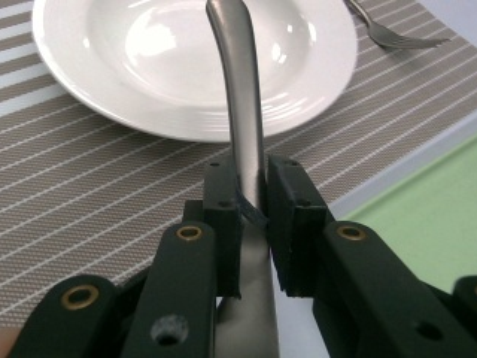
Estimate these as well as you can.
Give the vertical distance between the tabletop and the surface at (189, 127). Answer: 1.4 inches.
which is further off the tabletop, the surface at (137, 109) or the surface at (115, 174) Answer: The surface at (137, 109).
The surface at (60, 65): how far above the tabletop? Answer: 1.5 inches.
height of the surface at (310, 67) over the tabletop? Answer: 1.0 inches.
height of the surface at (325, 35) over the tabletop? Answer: 1.2 inches.
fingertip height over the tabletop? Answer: 2.8 inches.
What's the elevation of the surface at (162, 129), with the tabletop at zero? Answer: 1.4 inches.
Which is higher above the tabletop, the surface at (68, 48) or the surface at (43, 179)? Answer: The surface at (68, 48).
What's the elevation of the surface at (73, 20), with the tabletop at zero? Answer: 1.3 inches.
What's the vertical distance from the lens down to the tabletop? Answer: 6.8 inches.
